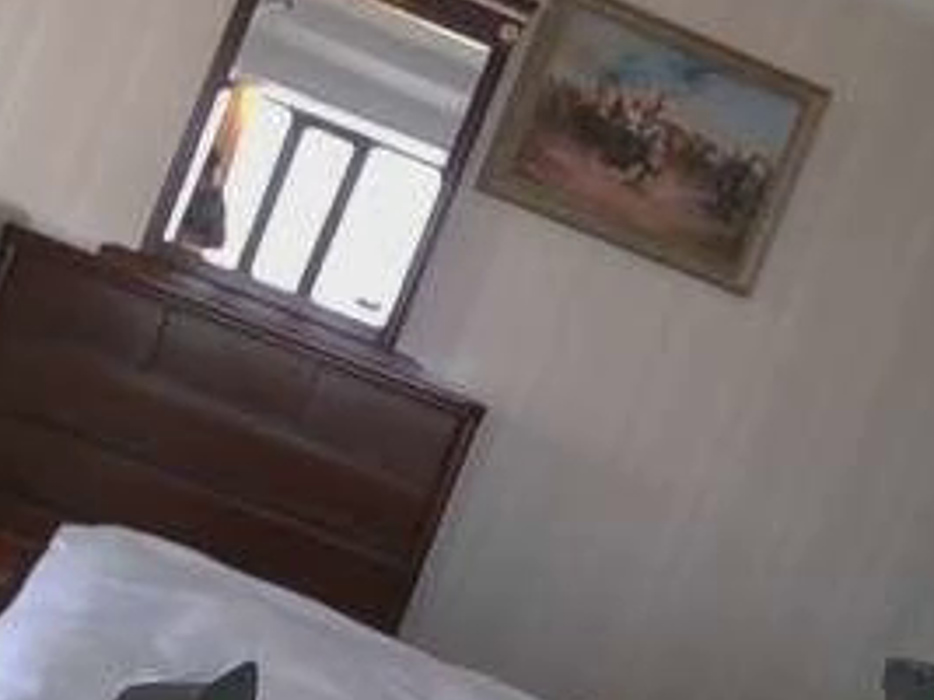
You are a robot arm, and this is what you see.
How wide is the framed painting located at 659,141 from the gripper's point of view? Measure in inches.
31.6 in.

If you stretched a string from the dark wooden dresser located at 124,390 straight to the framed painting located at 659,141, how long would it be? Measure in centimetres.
155.7 cm.

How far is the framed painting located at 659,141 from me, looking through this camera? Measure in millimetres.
3725 mm.

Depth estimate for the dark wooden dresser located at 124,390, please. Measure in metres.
3.152 m.

